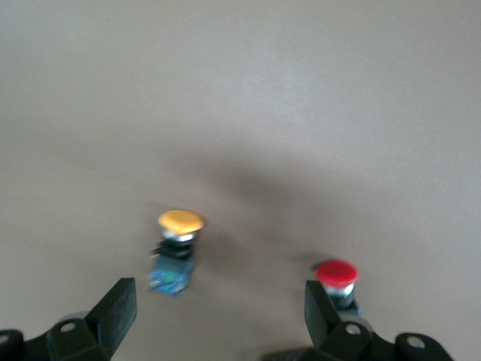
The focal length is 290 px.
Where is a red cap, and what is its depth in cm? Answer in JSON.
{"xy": [336, 274], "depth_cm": 27.7}
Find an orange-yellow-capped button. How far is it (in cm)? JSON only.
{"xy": [181, 222], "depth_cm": 27.4}
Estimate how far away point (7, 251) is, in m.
0.327
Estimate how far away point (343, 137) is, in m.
0.274
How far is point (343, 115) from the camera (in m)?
0.270
